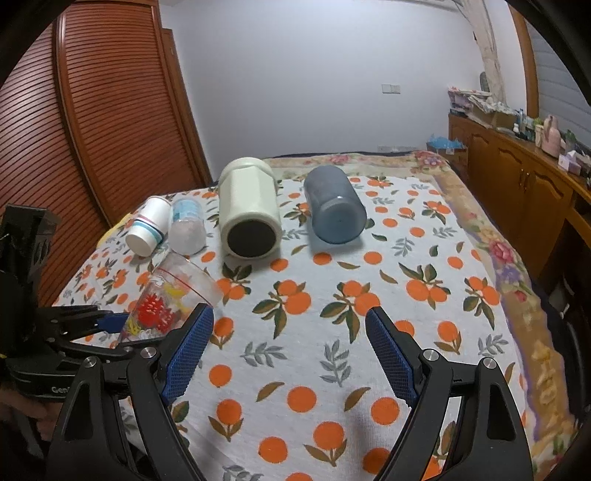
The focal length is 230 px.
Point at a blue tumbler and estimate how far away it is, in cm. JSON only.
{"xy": [339, 216], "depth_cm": 23.8}
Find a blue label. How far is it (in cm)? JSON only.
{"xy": [183, 209], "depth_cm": 29.3}
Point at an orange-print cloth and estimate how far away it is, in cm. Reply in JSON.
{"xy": [290, 394], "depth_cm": 14.0}
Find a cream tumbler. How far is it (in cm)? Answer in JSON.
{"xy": [251, 232], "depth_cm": 23.9}
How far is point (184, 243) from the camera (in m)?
0.284
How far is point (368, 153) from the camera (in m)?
1.279
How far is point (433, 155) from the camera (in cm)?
107.4
